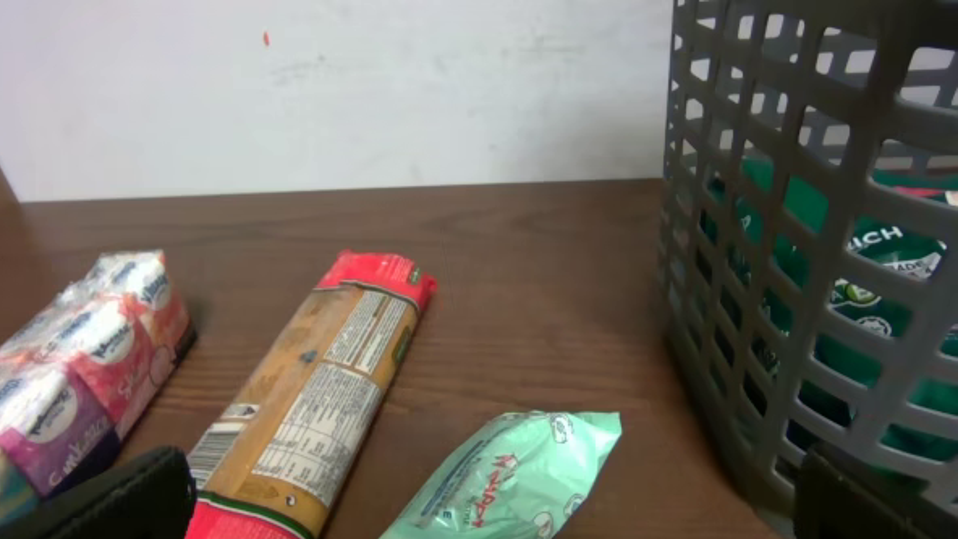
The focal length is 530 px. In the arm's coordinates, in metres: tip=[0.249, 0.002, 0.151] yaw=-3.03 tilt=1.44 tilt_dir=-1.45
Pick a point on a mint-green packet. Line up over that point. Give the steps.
Mint-green packet: pixel (502, 494)
Where the gripper would land: below the picture
Gap right in the picture ~ 0.021 m
Gap up in the picture ~ 0.078 m
Picture right, in the arm's axes = (cos(yaw), sin(yaw)) = (cos(-3.03), sin(-3.03)) = (-0.994, -0.111)
Picture up, in the arm's axes = (-sin(yaw), cos(yaw)) = (0.111, -0.994)
Move = gap right * picture right + gap up * picture up = 0.021 * (-0.994, -0.111) + 0.078 * (0.111, -0.994) = (-0.012, -0.080) m
Target = tip + move = (0.249, 0.002) + (-0.012, -0.080) = (0.237, -0.078) m
Length of the move = sqrt((-0.012)**2 + (-0.080)**2) = 0.081 m
Already lined up (within 0.02 m)? 0.081 >= 0.02, so no
